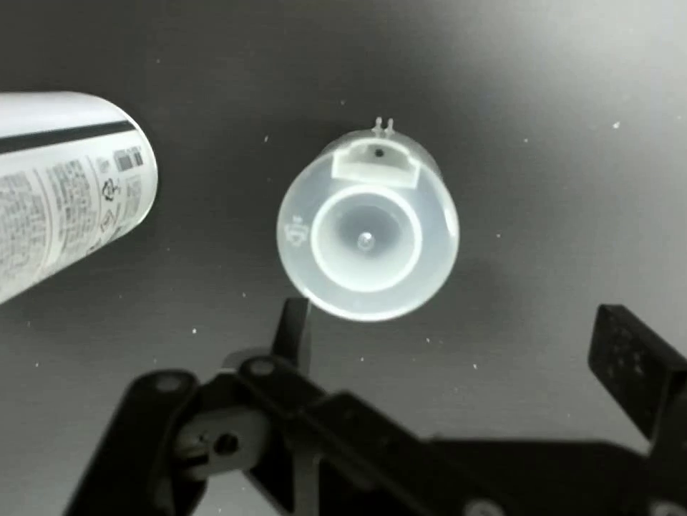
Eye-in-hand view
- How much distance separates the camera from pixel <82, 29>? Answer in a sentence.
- Pixel <82, 29> appears at a camera distance of 0.205 m.
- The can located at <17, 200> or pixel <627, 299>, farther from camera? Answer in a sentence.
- Between pixel <627, 299> and the can located at <17, 200>, the one that lies farther from the camera is pixel <627, 299>.
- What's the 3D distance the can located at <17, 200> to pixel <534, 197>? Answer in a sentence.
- The 3D distance between the can located at <17, 200> and pixel <534, 197> comes to 0.178 m.
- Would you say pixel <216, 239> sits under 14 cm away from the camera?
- Nope
